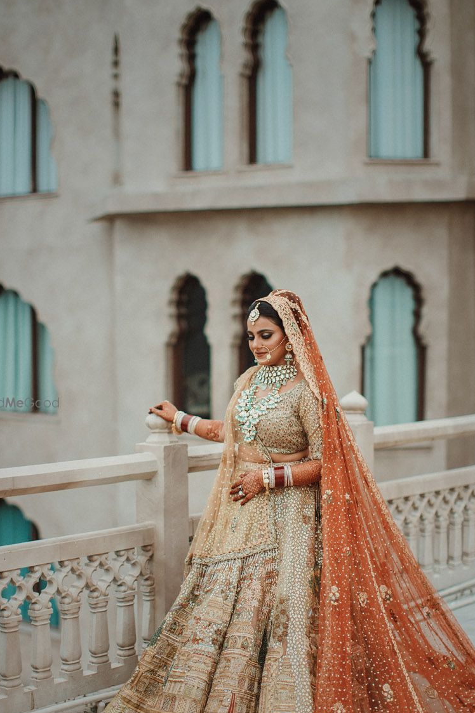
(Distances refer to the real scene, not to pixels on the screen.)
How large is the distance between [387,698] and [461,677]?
512 millimetres

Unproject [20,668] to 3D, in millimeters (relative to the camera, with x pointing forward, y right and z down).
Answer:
(4595, -899, 1291)

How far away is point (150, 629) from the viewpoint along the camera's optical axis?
16.6ft

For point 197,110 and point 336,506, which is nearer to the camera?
point 336,506

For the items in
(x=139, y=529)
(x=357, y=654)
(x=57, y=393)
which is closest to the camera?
(x=357, y=654)

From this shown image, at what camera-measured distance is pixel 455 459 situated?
12.1m

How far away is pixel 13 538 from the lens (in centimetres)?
1500

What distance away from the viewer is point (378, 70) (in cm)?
1240

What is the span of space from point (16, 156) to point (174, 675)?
39.2ft

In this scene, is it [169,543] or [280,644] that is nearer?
[280,644]

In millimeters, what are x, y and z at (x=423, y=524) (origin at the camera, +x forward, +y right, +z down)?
(6889, 1154, 1038)

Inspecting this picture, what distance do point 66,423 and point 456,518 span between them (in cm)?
814

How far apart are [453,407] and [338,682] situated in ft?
28.8

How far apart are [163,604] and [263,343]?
1414mm

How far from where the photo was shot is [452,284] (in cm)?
1243

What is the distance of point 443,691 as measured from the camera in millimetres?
4285

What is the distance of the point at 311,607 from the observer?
4.19m

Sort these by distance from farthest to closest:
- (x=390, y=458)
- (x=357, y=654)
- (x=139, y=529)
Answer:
(x=390, y=458) > (x=139, y=529) > (x=357, y=654)

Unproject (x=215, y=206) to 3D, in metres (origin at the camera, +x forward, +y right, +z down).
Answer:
(12.67, -0.25, -1.68)

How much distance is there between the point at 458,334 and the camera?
1252cm

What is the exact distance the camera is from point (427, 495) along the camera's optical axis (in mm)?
6826

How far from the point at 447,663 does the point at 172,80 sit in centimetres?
983

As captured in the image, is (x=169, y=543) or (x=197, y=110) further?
(x=197, y=110)
